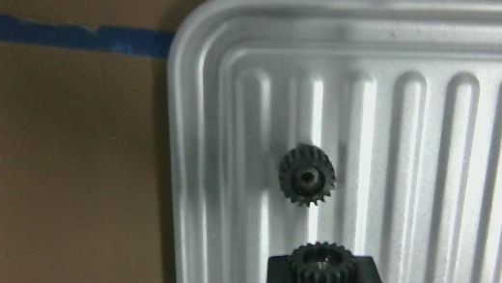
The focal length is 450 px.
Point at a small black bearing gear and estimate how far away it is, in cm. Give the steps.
Pixel: (322, 268)
Edge pixels: (291, 276), (355, 272)
Apparent size = sqrt((355 - 291)^2 + (276 - 272)^2) = 64 px
Actual size ≈ 2.0 cm
Depth = focal length * actual size / apparent size = 450 * 2.0 / 64 = 14.1 cm
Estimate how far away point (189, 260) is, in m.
0.19
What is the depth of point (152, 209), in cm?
18.6
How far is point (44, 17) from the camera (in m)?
0.17
